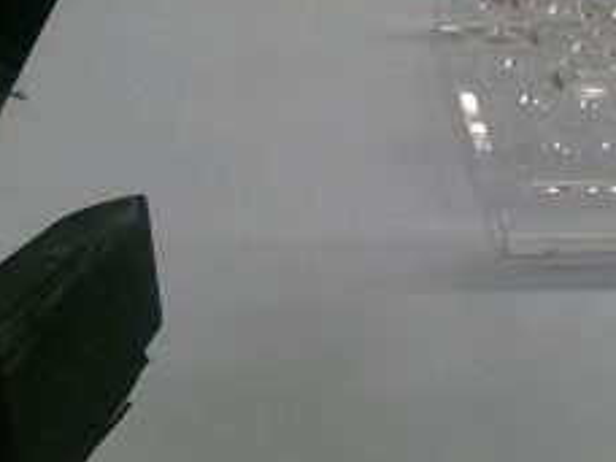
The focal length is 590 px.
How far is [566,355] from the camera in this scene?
6.96 inches

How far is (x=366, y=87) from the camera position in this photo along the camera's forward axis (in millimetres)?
269

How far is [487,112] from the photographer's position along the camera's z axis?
9.93 inches

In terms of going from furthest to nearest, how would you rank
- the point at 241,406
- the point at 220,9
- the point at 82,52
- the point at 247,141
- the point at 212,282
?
the point at 220,9, the point at 82,52, the point at 247,141, the point at 212,282, the point at 241,406

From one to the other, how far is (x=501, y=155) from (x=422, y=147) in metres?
0.033

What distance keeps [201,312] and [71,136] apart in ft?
0.339

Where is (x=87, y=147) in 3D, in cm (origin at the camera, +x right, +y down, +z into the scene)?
(-8.5, -3.3, 23.9)

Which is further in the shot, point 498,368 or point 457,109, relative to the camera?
point 457,109

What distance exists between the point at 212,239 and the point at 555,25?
0.442 ft

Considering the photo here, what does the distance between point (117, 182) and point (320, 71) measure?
108 mm

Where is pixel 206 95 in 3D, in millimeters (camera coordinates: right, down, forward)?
(-44, -60, 263)

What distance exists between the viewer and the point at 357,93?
0.265 meters

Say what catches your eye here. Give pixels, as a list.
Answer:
- empty clear plastic rack [598,58]

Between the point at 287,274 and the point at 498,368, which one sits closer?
the point at 498,368

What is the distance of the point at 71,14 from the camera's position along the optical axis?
305 mm

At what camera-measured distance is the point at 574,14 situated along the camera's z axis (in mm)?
183

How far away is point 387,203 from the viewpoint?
220 millimetres

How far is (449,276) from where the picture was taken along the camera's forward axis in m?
0.197
